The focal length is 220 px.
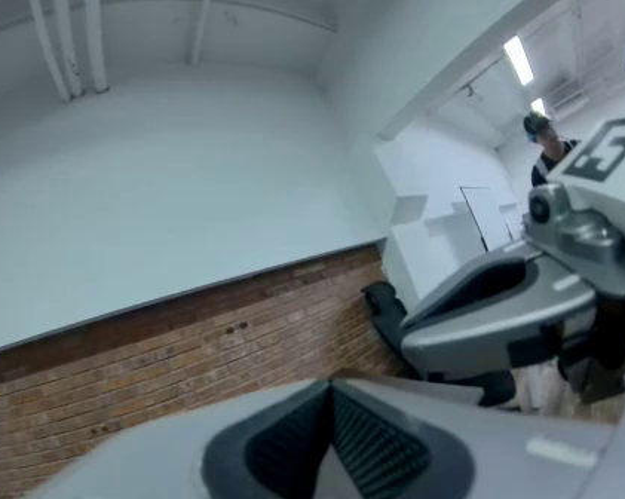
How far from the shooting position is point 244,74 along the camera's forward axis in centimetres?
143.4

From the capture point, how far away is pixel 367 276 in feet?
4.781

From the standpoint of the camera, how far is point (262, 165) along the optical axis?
3.994 feet

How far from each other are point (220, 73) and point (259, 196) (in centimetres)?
108.3

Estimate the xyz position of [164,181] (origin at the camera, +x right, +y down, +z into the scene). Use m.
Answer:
(-0.702, -0.331, 0.947)

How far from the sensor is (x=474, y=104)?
2.734m

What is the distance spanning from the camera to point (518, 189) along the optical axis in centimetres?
389.0

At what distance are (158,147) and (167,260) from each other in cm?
61.2

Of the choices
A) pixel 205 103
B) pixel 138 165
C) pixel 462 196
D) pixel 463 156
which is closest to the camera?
pixel 138 165

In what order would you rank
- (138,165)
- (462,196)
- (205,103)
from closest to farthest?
(138,165) < (205,103) < (462,196)

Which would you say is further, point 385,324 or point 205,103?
point 205,103

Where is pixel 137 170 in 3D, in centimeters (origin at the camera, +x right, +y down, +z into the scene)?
(-83.5, -39.5, 90.1)

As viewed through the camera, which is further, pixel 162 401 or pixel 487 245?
pixel 487 245

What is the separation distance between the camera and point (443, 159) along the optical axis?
7.846ft

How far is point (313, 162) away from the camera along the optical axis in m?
1.403

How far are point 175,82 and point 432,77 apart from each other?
155.1 centimetres

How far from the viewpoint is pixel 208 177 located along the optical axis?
3.464 feet

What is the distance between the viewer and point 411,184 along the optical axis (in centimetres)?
144.9

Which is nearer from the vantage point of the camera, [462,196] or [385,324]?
[385,324]

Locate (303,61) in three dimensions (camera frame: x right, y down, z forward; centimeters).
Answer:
(-8.3, -161.4, 163.6)

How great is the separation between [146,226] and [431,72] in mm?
1661

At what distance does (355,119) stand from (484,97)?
290.0 centimetres

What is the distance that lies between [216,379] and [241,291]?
43.6 cm
